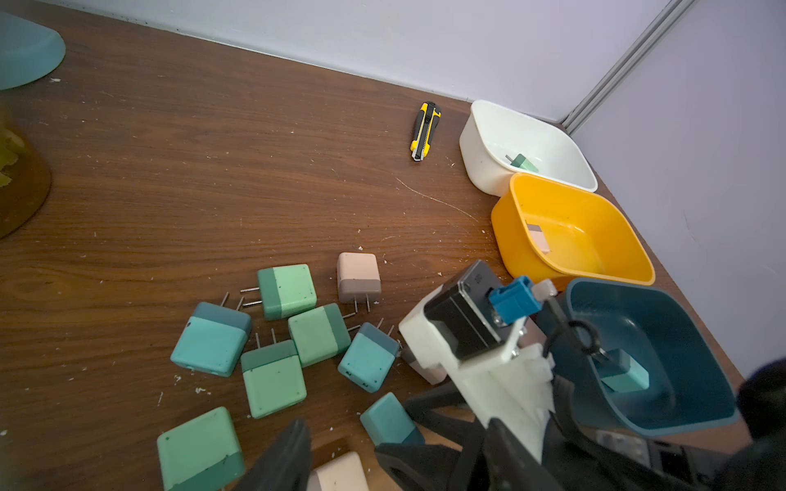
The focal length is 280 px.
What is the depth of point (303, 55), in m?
0.480
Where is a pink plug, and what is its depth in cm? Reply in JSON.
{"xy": [340, 472], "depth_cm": 19.6}
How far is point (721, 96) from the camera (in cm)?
52.5
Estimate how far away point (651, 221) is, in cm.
62.2
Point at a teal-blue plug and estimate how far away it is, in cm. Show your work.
Position in the image: (388, 418)
Opposite edges: (372, 441), (408, 416)
Size in the image = sqrt((408 - 372)**2 + (441 - 416)**2) = 44 px
Real size ~ 3.3 cm
Distance = focal length * real size / size in the image = 280 * 3.3 / 44 = 21.0 cm
